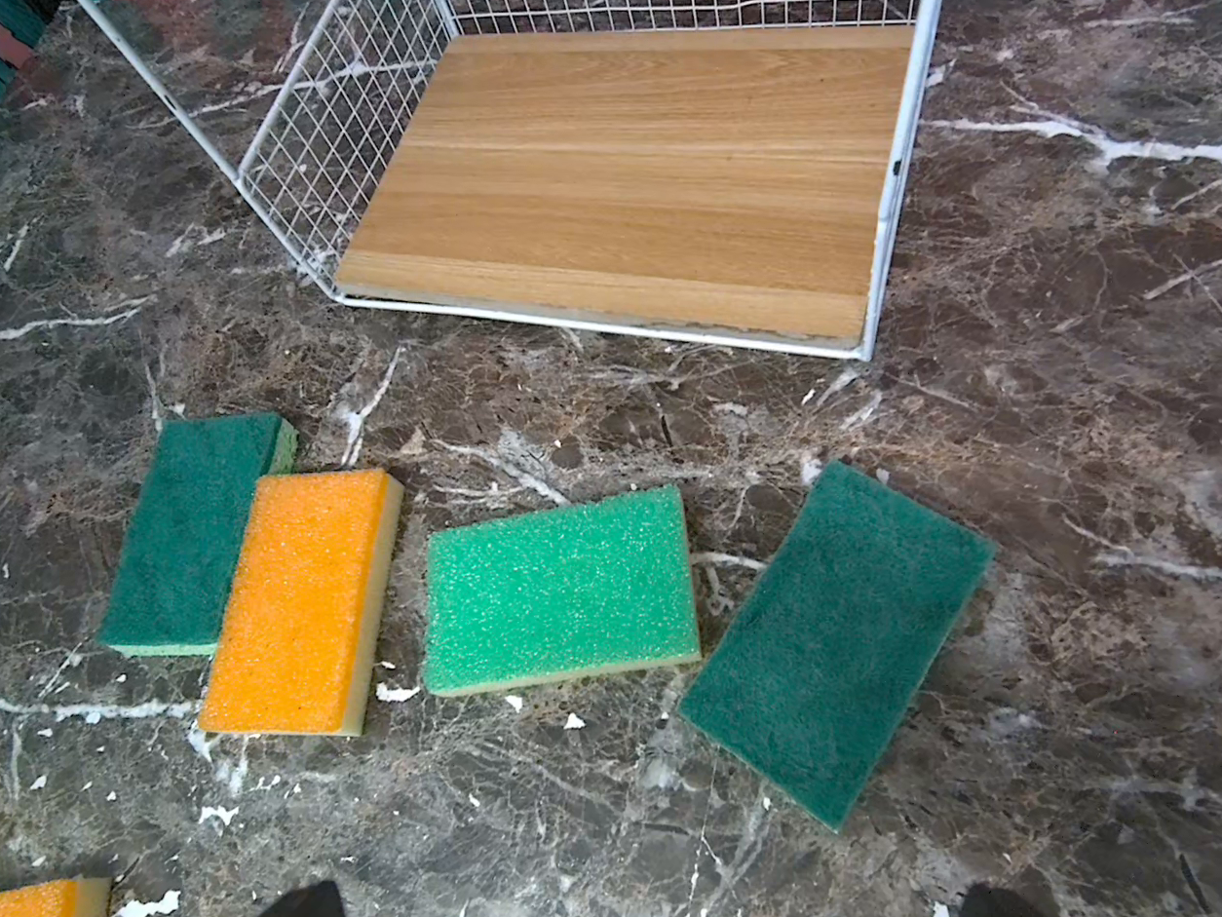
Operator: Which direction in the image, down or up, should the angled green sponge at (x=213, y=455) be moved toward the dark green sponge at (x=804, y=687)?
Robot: down
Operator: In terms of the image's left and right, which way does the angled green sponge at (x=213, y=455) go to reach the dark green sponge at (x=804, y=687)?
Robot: right
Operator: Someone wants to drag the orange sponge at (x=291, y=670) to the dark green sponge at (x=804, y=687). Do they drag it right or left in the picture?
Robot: right
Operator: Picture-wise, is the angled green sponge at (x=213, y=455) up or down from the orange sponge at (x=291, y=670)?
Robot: up
